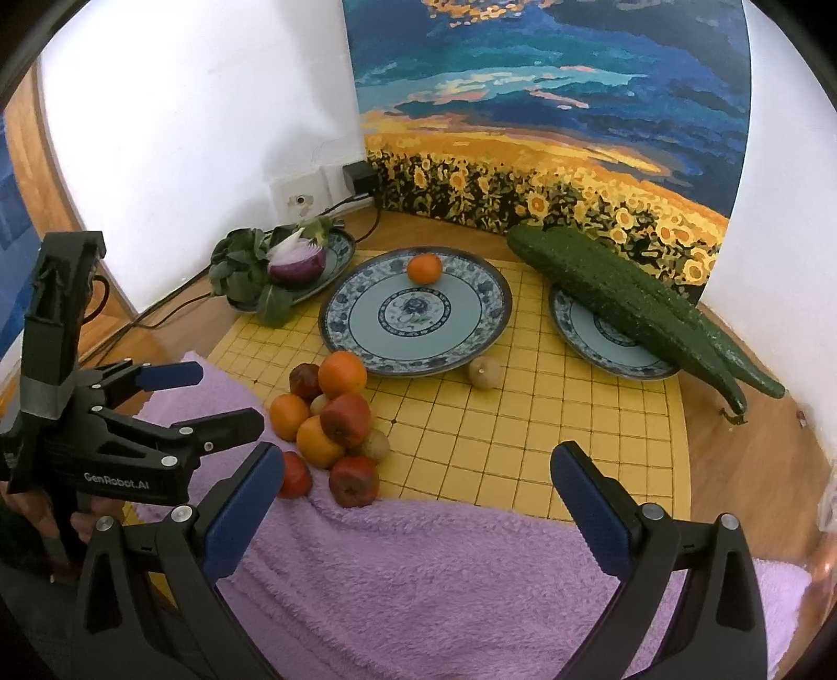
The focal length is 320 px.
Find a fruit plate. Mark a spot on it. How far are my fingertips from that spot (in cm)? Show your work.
Where the fingertips would meet: at (422, 439), depth ~ 12.9 cm
Fruit plate: at (405, 329), depth ~ 28.6 cm
Forward = object depth - fingertip depth = 28.6 - 12.9 = 15.7 cm
Right of the fingertips ~ -1.4 cm
Down from the fingertips ~ -5.5 cm
Total distance = sqrt(forward**2 + right**2 + down**2) = sqrt(15.7**2 + (-1.4)**2 + (-5.5)**2) = 16.7 cm
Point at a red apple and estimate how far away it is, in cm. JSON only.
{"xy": [353, 480], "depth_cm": 17.5}
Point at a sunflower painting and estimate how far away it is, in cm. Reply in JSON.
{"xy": [602, 119], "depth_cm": 21.5}
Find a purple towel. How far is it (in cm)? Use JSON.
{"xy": [387, 589], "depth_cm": 14.4}
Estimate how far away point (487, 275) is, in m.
0.309
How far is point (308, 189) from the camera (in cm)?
44.6
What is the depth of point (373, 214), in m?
0.488
